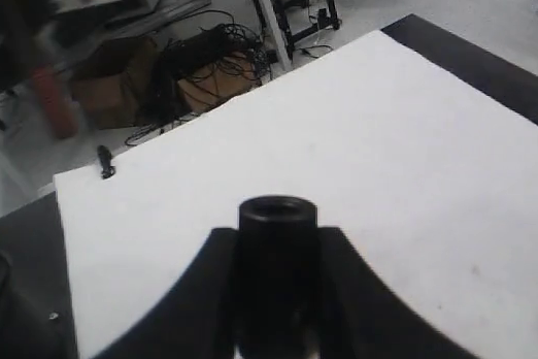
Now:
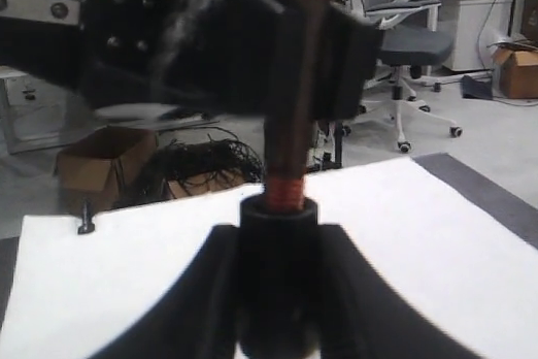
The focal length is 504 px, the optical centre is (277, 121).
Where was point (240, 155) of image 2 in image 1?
[238, 37]
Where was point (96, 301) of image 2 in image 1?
[133, 233]
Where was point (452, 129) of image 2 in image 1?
out of view
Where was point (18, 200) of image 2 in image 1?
[52, 128]
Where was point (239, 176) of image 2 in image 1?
[242, 59]
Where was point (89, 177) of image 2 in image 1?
[104, 96]
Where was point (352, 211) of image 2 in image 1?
[330, 99]
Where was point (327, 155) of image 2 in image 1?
[322, 11]
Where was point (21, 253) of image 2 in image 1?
[62, 206]
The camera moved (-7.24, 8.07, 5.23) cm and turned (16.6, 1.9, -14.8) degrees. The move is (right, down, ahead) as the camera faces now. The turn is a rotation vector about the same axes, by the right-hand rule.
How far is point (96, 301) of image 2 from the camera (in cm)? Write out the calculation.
Same point in image 1: (133, 233)
Lens distortion: small
With the camera's turn undone = (133, 233) rotated by (-16.6, -1.9, 14.8) degrees = (52, 352)
Shift in y = 352 - 301 = 51 px
Pixels from centre = 352 - 121 = 231 px
Depth = (focal length * move down - pixels from centre * move ahead) / shift = (504 * 8.07 - 231 * 5.23) / 51 = (4067.28 - 1208.13) / 51 = 2859.15 / 51 = 56.1 cm
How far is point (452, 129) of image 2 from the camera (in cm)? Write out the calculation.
Same point in image 1: out of view, so can't triangulate
Depth ≈ 276.3 cm
